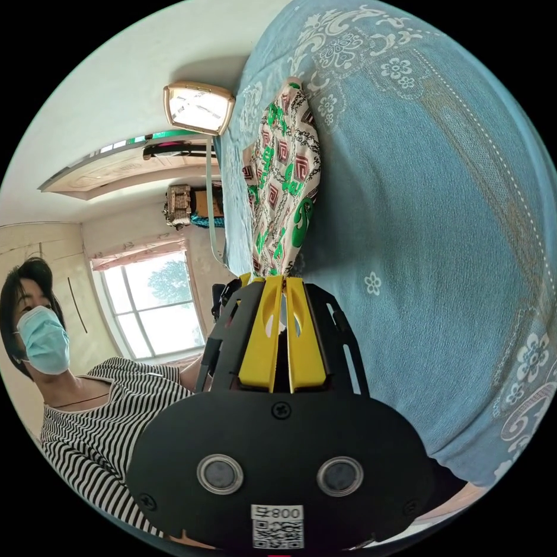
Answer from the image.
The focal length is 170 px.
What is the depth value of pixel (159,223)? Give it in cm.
270.8 centimeters
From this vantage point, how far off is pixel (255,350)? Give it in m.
0.070 meters
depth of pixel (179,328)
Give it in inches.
139.1 inches
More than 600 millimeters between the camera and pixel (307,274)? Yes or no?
no
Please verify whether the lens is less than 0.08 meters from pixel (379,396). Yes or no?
no
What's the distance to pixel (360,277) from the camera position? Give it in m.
0.181 meters
